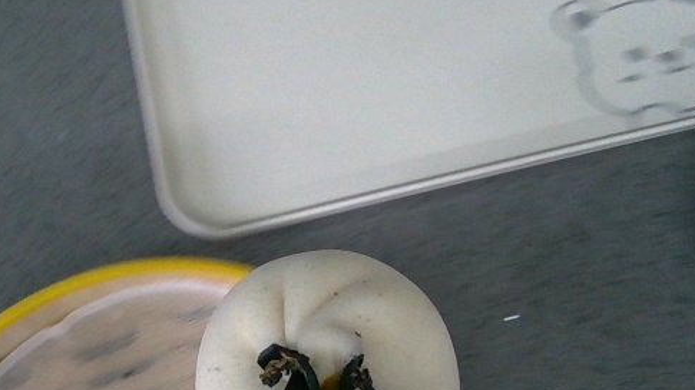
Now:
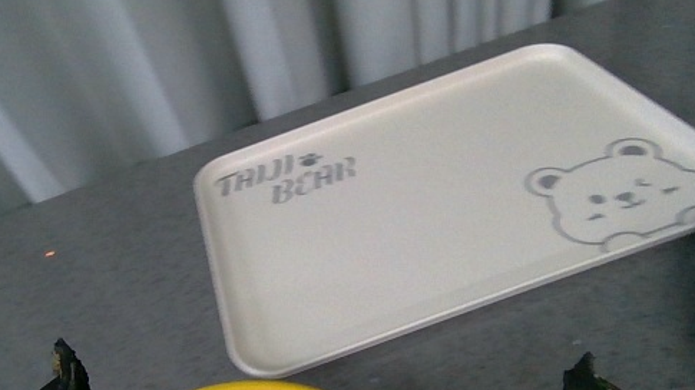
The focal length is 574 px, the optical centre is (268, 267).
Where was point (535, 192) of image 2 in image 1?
[563, 32]
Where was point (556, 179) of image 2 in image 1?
[592, 19]
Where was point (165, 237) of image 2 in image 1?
[72, 13]
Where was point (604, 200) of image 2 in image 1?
[643, 57]
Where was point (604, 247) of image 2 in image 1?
[633, 120]
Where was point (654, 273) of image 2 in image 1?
[681, 161]
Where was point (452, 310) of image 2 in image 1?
[449, 176]
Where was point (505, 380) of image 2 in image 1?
[498, 272]
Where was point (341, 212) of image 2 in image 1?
[316, 17]
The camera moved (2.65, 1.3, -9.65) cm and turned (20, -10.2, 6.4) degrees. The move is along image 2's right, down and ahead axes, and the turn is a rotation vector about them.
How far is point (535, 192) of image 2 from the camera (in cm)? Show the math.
Match in image 1: (563, 32)
Lens distortion: small
With the camera's turn undone = (563, 32) rotated by (-20, 10.2, -6.4) degrees = (653, 195)
Parallax in x = 653 - 535 = 118 px
Pixels from centre = 653 - 268 = 385 px
Depth = (focal length · move right - pixels from centre · move ahead) / parallax = (574 · 2.65 - 385 · (-9.65)) / 118 = (1521.1 - (-3715.25)) / 118 = 5236.35 / 118 = 44.4 cm
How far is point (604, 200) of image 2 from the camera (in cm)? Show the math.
Match in image 1: (643, 57)
Lens distortion: small
With the camera's turn undone = (643, 57) rotated by (-20, 10.2, -6.4) degrees = (752, 205)
Parallax in x = 752 - 604 = 148 px
Pixels from centre = 752 - 268 = 484 px
Depth = (focal length · move right - pixels from centre · move ahead) / parallax = (574 · 2.65 - 484 · (-9.65)) / 148 = (1521.1 - (-4670.6)) / 148 = 6191.7 / 148 = 41.8 cm
